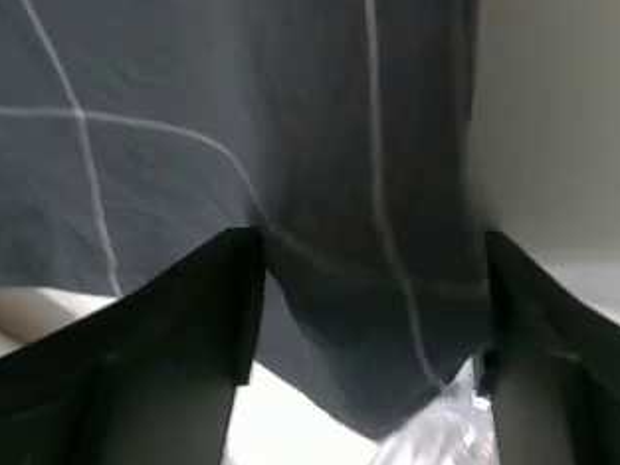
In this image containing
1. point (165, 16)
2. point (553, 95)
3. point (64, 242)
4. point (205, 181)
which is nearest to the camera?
point (553, 95)

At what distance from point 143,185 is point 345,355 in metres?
0.057

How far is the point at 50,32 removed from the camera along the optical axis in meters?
0.151

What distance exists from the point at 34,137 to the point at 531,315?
120mm

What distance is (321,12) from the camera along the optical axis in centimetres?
11.6

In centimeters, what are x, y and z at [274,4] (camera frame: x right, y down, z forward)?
(-0.6, -3.5, 11.9)

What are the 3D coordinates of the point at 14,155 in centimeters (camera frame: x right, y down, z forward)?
(-6.6, -1.8, 18.0)

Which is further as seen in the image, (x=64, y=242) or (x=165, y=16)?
(x=64, y=242)

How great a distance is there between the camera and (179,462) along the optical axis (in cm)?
10.6

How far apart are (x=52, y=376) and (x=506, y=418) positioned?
0.062 m

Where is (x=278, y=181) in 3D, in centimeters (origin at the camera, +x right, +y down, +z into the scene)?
(-0.5, -0.9, 14.0)

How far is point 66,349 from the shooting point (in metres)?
0.094

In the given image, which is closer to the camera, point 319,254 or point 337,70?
point 337,70

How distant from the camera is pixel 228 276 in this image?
0.130m

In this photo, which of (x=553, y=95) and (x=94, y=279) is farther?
(x=94, y=279)

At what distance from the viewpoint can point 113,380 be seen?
0.272 ft

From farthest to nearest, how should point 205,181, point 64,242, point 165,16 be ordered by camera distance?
1. point 64,242
2. point 205,181
3. point 165,16

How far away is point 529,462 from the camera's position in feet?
0.304

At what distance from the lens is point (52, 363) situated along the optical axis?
3.51 inches

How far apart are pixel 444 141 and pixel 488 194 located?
0.060 feet

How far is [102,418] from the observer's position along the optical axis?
0.079 m

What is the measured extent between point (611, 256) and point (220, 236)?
69 mm

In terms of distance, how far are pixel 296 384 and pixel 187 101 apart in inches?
2.67
